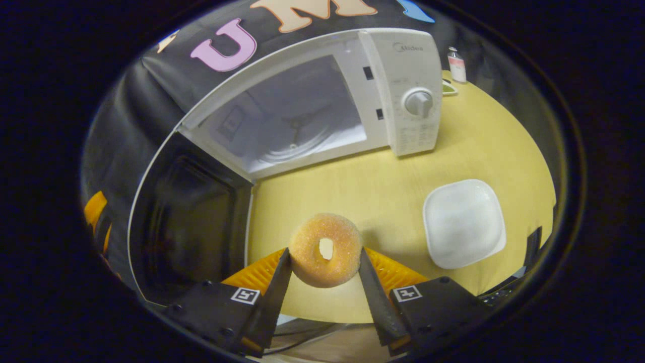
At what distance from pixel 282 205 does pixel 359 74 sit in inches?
11.60

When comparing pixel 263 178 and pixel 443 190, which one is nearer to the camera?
pixel 443 190

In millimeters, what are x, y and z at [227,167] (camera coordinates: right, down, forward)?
(-206, -44, 302)

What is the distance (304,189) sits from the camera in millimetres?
322

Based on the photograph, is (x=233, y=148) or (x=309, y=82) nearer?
(x=309, y=82)

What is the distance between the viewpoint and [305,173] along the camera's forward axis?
13.46 inches

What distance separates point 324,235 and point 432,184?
212 millimetres

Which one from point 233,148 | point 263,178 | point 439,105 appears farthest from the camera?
point 263,178

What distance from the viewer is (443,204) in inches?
7.72

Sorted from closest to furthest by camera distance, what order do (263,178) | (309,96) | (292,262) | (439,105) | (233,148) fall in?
(292,262) → (439,105) → (309,96) → (233,148) → (263,178)

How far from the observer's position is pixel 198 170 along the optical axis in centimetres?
23.8

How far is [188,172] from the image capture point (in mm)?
216

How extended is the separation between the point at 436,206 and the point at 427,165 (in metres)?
0.088

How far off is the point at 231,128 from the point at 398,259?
0.416 m

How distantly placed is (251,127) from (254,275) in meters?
0.331

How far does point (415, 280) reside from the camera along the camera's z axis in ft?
0.239

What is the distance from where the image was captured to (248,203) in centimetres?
33.8

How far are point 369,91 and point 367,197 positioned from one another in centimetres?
18.9

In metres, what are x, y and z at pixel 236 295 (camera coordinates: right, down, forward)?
(-0.045, 0.066, 0.056)

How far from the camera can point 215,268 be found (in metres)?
0.228

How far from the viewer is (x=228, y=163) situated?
11.87 inches

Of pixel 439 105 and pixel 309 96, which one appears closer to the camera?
pixel 439 105

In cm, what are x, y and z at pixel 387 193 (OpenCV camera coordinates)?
(10.9, 1.5, 25.0)
